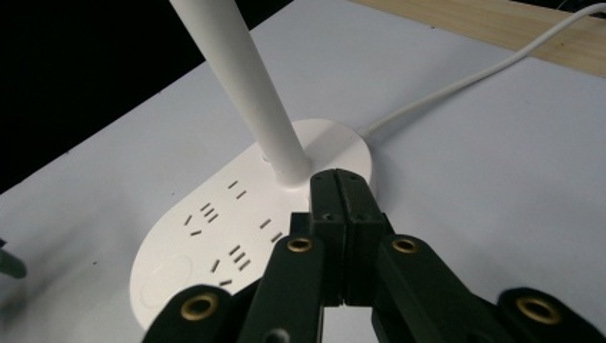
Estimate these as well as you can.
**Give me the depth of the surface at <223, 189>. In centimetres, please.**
Approx. 22.1 cm

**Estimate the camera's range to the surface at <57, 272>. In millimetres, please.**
Approx. 265 mm

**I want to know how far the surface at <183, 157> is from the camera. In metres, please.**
Approx. 0.304 m

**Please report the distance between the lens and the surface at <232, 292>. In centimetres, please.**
Approx. 17.3 cm

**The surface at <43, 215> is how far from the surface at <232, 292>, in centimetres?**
Approx. 27.2 cm

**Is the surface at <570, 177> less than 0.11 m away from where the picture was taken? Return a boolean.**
False

